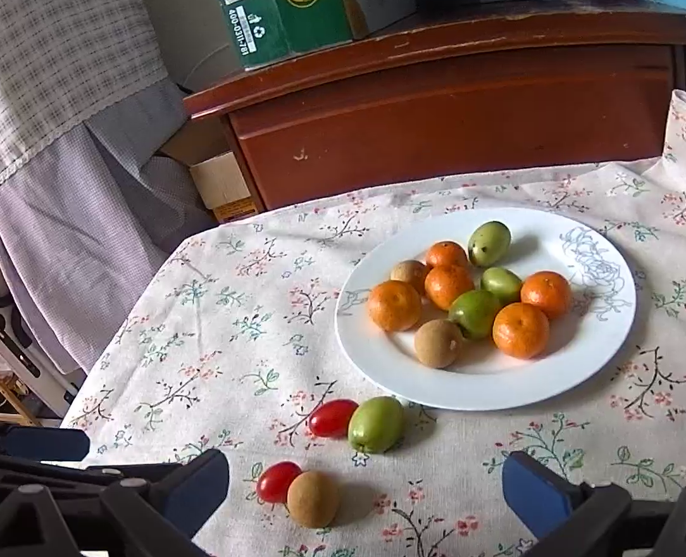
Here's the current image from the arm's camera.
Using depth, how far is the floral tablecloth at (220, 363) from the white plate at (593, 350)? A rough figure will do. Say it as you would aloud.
Twenty-six centimetres.
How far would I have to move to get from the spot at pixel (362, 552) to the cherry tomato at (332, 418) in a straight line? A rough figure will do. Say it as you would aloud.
Eight centimetres.
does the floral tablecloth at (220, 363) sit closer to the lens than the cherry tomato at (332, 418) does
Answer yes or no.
No.
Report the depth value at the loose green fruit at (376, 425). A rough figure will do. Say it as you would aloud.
Twenty-three centimetres.
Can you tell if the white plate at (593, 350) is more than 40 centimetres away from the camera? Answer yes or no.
No.
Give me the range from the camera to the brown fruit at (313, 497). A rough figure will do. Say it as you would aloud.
Twenty-one centimetres.
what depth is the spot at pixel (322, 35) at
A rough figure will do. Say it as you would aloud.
Thirty-seven centimetres.
